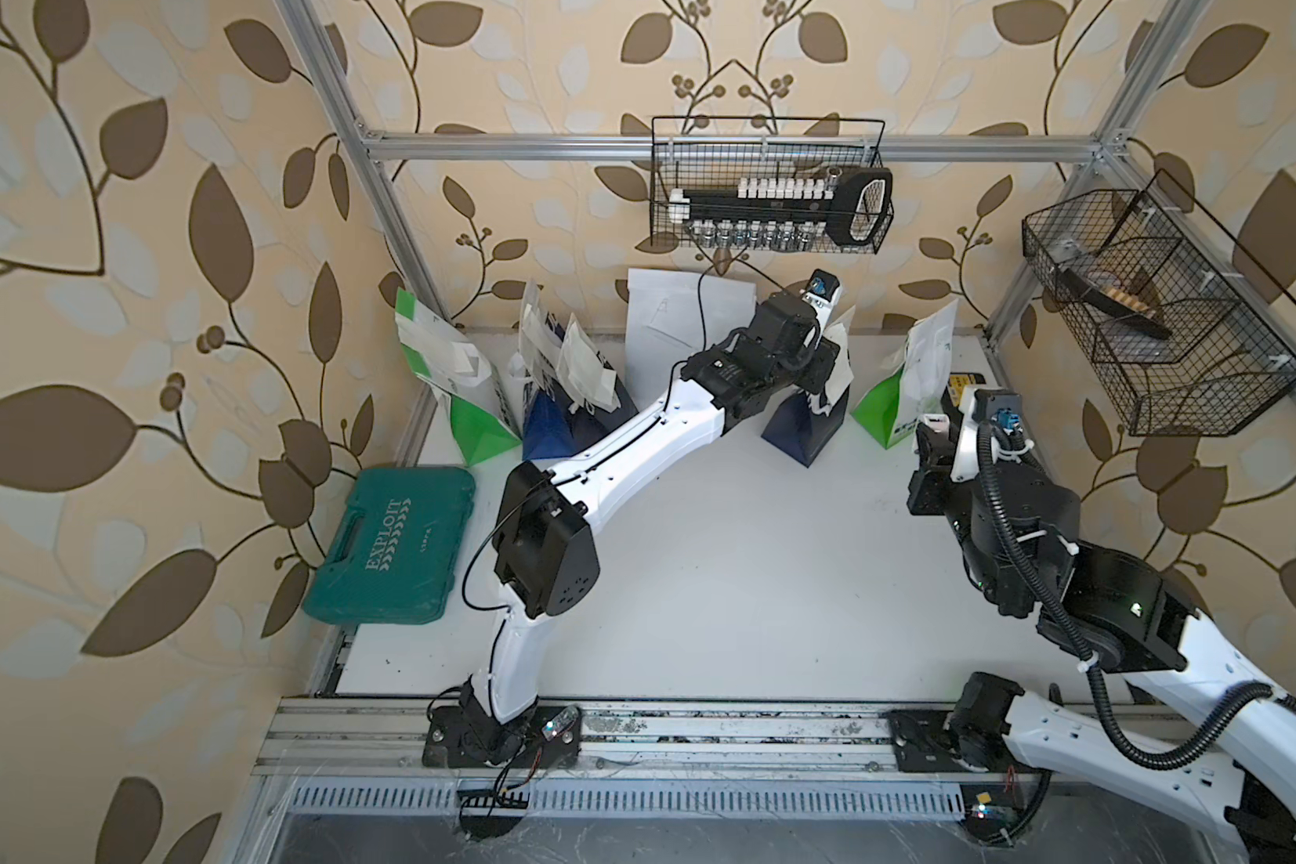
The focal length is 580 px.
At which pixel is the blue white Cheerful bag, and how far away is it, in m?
(541, 330), 0.947 m
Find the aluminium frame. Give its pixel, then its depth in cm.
(1115, 151), 89.8 cm
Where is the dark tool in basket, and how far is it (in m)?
(1106, 290), 0.761 m
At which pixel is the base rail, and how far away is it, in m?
(635, 758), 0.740 m
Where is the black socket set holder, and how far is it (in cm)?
(848, 204), 84.8 cm
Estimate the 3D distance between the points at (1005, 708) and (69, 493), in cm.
95.5
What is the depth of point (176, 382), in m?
0.627
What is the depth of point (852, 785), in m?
0.721
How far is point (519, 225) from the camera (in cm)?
107.7
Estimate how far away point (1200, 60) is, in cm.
78.4
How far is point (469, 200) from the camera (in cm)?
103.4
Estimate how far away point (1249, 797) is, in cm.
48.4
